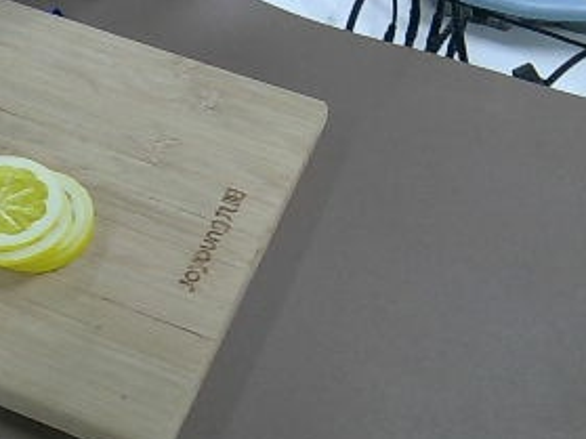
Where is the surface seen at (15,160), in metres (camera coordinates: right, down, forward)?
(-0.135, -0.029, 0.467)

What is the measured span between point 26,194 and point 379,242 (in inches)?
7.16

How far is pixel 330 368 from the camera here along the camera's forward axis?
18.04 inches

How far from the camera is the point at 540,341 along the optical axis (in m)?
0.486

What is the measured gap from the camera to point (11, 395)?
40.9cm

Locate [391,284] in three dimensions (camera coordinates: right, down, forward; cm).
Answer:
(4.9, 3.3, 49.6)

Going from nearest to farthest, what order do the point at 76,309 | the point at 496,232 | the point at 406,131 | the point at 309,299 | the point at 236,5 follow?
the point at 76,309
the point at 309,299
the point at 496,232
the point at 406,131
the point at 236,5

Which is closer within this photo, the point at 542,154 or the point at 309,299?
the point at 309,299

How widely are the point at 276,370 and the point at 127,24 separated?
0.825 ft

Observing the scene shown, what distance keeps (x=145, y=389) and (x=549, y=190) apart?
25.9cm

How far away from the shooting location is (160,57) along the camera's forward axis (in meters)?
0.559

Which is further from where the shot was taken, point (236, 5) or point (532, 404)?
point (236, 5)

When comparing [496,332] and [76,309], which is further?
[496,332]

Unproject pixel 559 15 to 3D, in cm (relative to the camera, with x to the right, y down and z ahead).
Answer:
(19.9, -15.3, 78.2)

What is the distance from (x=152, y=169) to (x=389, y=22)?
1.113ft

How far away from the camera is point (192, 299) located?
17.84 inches

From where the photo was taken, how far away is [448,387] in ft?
1.514

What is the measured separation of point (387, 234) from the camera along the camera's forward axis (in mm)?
517

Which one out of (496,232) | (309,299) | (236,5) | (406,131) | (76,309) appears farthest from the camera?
(236,5)

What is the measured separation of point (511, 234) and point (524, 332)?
0.062 meters

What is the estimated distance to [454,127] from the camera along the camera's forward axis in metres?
0.575

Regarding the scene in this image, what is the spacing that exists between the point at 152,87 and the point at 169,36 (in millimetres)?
57

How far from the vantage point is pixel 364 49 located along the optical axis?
1.995 feet
